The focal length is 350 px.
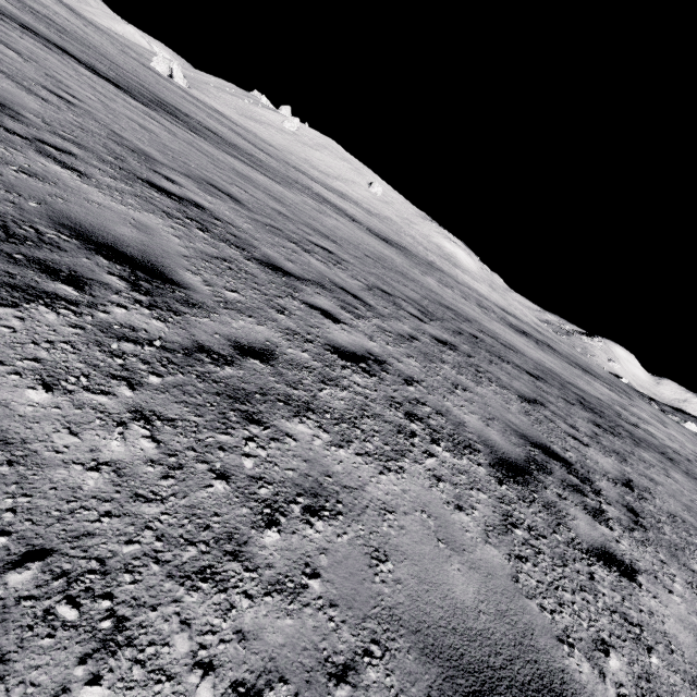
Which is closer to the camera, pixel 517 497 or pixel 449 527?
pixel 449 527

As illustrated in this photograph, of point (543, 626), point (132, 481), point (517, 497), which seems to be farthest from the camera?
point (517, 497)

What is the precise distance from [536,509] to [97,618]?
11.7 feet

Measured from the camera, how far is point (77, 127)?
573cm

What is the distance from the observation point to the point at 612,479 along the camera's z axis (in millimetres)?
5891

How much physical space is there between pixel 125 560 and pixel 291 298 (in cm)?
358

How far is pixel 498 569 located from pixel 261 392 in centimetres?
200

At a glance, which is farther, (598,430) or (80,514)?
(598,430)

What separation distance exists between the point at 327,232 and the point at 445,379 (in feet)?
29.1

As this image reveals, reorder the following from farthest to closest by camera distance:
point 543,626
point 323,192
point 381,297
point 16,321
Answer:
point 323,192, point 381,297, point 543,626, point 16,321

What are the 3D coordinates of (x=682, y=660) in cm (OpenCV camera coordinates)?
(251, 235, 262)

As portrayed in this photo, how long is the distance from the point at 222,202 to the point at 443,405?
5987 millimetres

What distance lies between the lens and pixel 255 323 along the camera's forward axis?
3363 mm

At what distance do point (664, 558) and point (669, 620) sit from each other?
157cm

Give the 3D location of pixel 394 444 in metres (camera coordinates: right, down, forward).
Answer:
(0.39, 0.81, 2.93)

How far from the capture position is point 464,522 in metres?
2.56

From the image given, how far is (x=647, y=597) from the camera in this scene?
3.14 metres

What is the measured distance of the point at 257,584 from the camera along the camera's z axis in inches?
55.7

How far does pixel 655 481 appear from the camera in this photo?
770cm

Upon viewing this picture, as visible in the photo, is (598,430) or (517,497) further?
(598,430)

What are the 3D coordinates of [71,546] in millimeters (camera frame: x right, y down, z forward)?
(-941, 671, 1183)

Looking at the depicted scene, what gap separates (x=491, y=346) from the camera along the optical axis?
11336 mm

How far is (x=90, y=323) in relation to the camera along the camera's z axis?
6.99 ft
